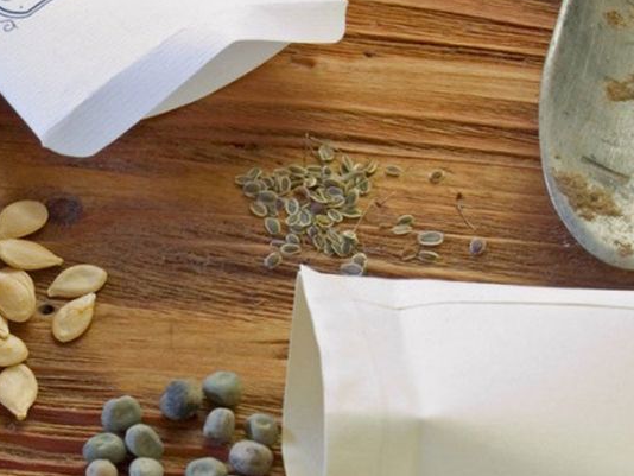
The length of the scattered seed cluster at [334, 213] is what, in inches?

Approx. 2.2 in.

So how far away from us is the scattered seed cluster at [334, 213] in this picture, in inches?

Approx. 19.0 in.

